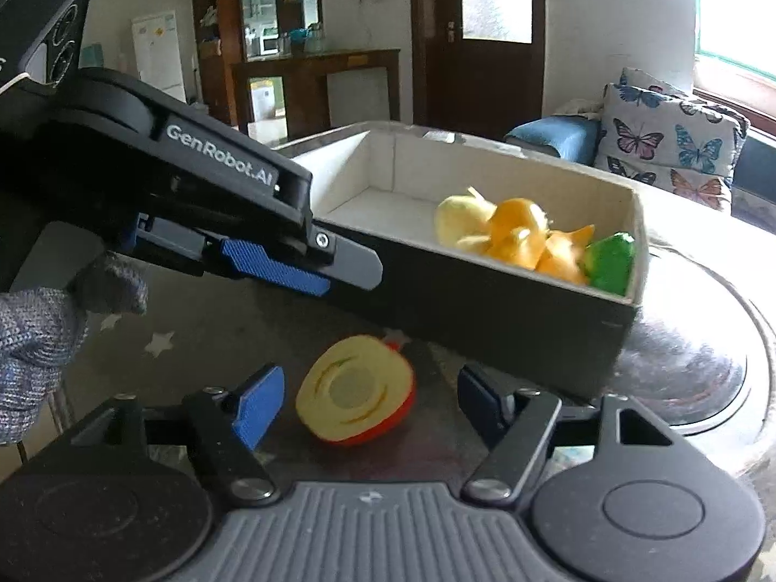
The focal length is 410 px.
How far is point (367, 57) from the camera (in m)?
2.130
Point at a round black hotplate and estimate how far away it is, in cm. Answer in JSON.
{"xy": [683, 359], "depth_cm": 21.7}
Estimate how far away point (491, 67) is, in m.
2.061
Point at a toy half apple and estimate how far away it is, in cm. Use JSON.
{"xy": [359, 389], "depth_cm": 18.4}
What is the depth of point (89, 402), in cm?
20.5
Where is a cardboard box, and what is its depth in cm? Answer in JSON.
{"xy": [380, 185], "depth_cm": 43.2}
